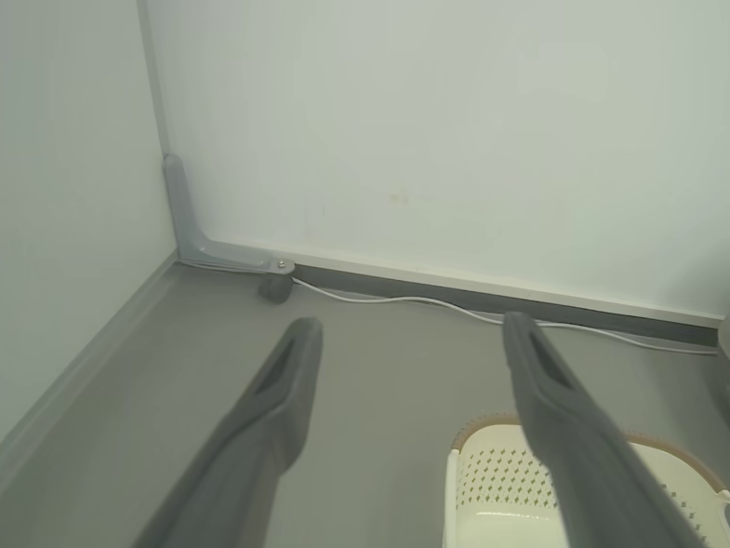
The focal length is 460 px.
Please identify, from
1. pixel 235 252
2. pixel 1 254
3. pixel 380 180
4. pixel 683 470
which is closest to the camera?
pixel 683 470

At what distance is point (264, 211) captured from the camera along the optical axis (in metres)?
0.864

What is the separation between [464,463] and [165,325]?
57.0 cm

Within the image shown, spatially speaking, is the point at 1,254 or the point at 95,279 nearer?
the point at 1,254

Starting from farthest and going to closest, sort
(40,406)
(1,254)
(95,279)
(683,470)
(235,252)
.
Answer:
(235,252), (95,279), (40,406), (1,254), (683,470)

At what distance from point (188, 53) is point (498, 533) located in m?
0.796

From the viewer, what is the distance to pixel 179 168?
79.3 centimetres

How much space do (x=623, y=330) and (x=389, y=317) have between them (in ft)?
1.554

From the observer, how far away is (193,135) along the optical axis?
31.42 inches

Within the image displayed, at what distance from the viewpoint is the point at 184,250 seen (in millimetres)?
868

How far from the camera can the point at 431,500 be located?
1.830 feet

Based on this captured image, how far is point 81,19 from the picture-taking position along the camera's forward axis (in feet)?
1.870

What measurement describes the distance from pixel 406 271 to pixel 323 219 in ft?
0.601

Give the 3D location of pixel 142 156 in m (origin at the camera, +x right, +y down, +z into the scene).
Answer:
(-0.331, -0.177, 0.732)

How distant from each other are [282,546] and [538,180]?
0.642m

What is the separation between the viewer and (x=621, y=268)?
79.1 cm

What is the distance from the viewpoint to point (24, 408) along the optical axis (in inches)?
22.54

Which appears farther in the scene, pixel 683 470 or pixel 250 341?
pixel 250 341

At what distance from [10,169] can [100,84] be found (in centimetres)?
17.6

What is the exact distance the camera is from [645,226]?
0.738 metres

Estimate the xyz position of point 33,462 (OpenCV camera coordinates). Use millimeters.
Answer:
(-416, 238, 597)

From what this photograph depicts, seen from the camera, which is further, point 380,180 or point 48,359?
point 380,180

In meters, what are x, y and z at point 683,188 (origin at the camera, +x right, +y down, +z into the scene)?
(0.523, -0.143, 0.685)
